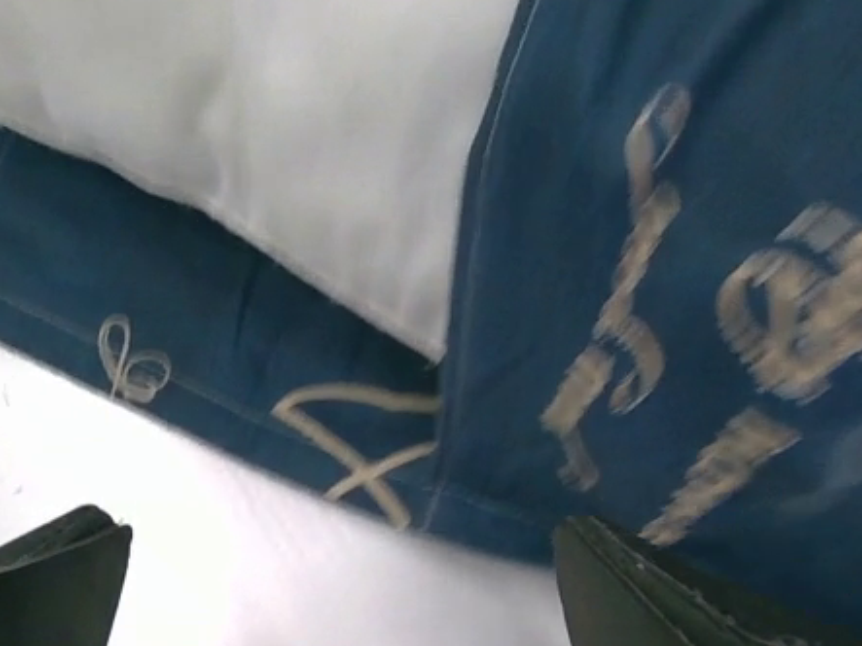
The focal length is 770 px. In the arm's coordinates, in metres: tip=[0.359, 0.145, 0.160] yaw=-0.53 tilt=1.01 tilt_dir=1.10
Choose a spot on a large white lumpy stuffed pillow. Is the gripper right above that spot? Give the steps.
Large white lumpy stuffed pillow: pixel (113, 53)
Where the gripper would land: (384, 538)
Error right in the image ≈ -0.072 m
Error up in the image ≈ 0.136 m
Image right, in the arm's axes = (cos(yaw), sin(yaw)) = (cos(-0.53), sin(-0.53)) = (0.863, -0.506)
Image up, in the arm's axes = (-sin(yaw), cos(yaw)) = (0.506, 0.863)
Move = error right × image right + error up × image up = -0.072 × (0.863, -0.506) + 0.136 × (0.506, 0.863) = (0.007, 0.154) m
New position = tip + move = (0.359, 0.145) + (0.007, 0.154) = (0.366, 0.299) m
Length of the move = √(0.007² + 0.154²) = 0.154 m
Lined up (within 0.02 m)? 0.154 ≥ 0.02, so no
